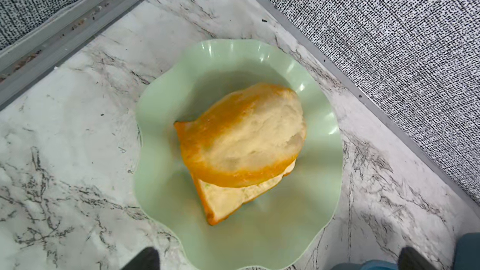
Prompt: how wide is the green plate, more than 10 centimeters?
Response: Yes

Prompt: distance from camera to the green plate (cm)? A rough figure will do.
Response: Its depth is about 28 centimeters.

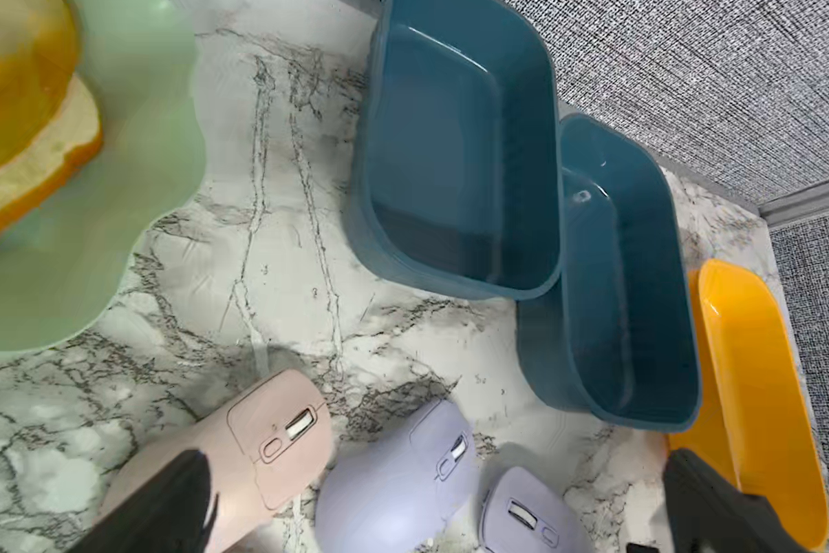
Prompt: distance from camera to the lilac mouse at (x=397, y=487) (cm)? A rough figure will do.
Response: Its depth is about 26 centimeters.

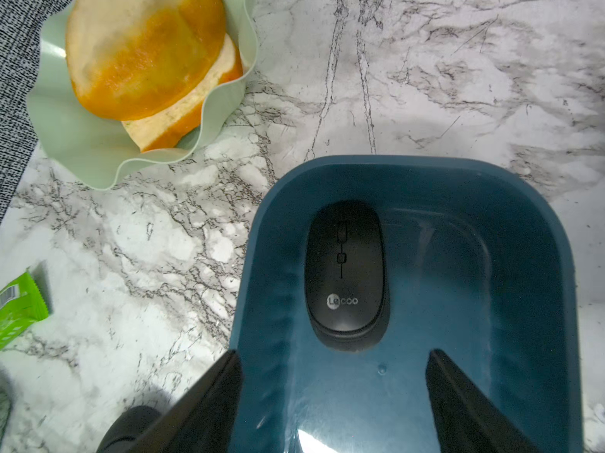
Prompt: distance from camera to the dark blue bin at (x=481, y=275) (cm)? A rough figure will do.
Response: Its depth is about 18 centimeters.

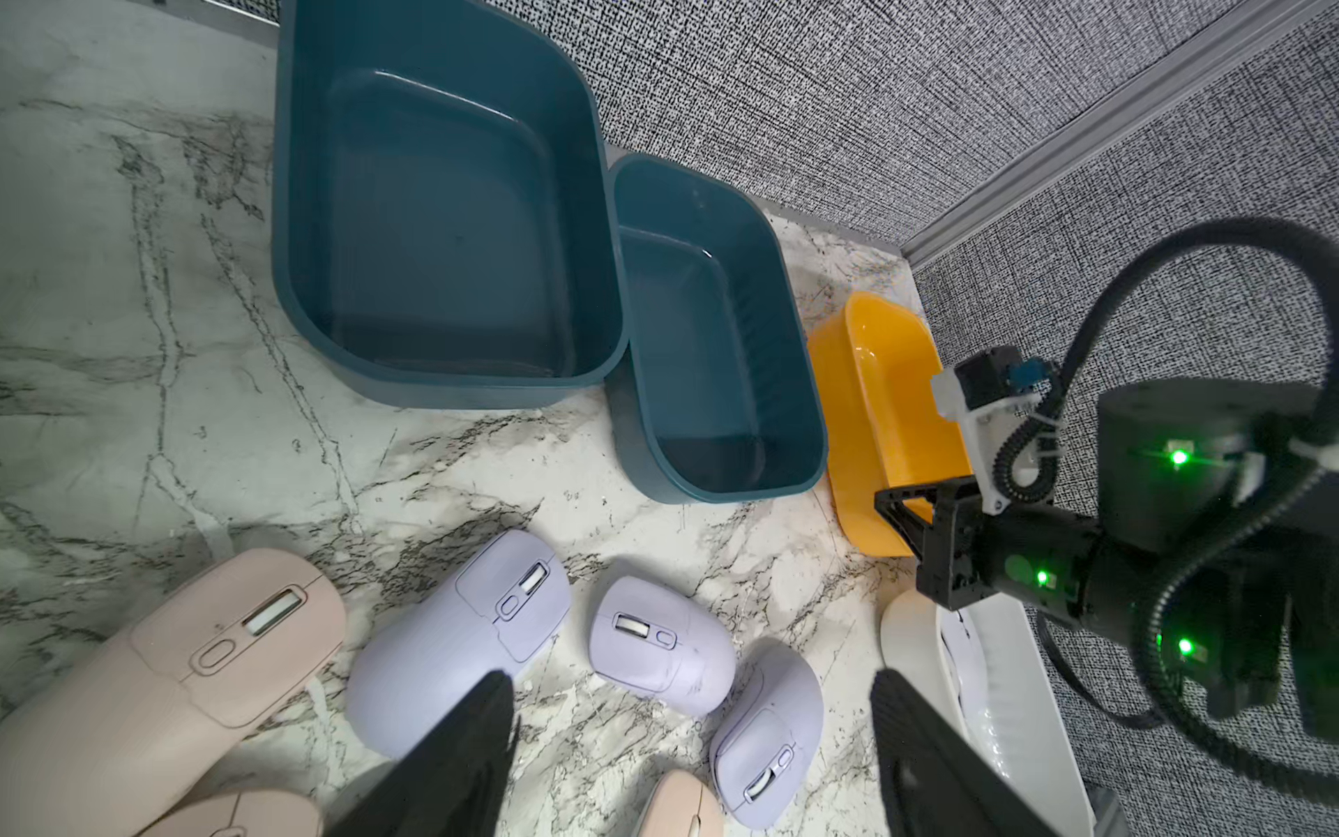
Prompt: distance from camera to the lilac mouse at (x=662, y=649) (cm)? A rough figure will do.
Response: Its depth is about 27 centimeters.

